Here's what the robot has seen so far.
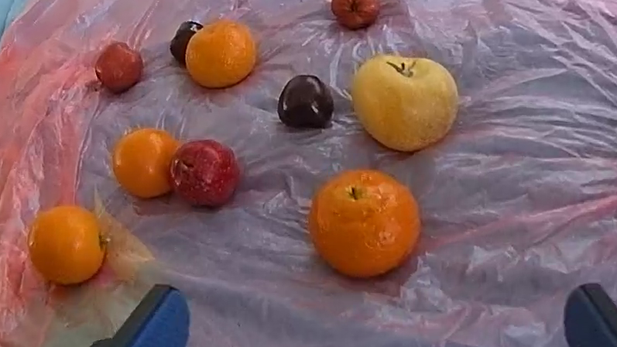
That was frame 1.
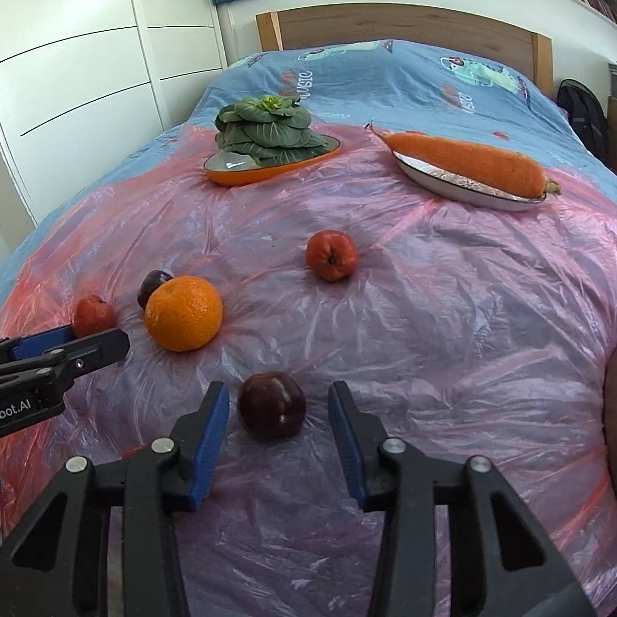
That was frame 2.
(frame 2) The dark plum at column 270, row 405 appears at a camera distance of 11.7 cm.
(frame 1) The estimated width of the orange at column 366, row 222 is 4.6 cm.
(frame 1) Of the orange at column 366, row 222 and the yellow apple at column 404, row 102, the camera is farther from the yellow apple.
